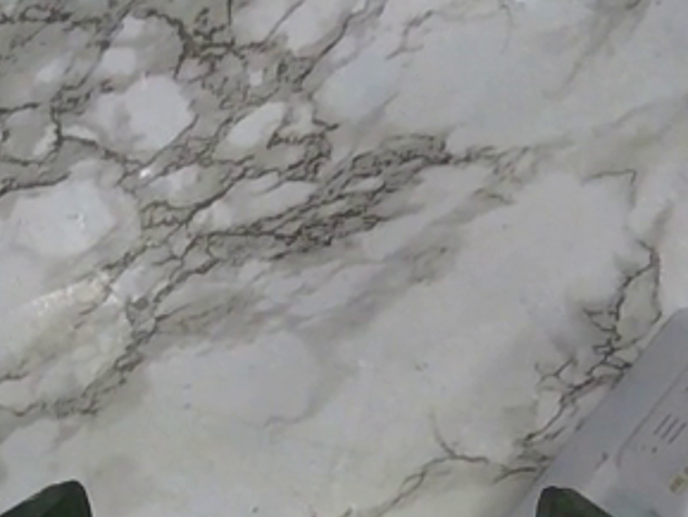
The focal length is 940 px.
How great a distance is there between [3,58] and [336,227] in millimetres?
115

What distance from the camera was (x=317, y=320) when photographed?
1.020ft

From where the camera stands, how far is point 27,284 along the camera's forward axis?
30.7 centimetres

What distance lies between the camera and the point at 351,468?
1.038 feet

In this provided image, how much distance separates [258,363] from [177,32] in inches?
4.22

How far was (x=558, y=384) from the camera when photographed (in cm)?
31.6

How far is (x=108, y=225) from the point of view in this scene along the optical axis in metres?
0.306

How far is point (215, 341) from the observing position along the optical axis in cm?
31.1

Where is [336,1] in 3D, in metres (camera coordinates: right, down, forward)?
(-0.002, -0.078, 0.301)

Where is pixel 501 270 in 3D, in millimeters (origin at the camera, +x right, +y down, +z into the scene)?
(52, 4, 311)

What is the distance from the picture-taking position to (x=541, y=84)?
0.305 metres

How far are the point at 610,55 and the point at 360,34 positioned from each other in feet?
0.261

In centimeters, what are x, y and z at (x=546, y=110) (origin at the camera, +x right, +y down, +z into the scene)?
(6.5, -4.6, 30.6)

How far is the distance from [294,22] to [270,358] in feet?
0.349

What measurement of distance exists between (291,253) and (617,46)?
0.401ft

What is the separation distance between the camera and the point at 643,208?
31.0 centimetres

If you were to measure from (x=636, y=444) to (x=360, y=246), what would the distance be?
10.7 centimetres

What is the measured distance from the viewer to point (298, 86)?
30.3cm
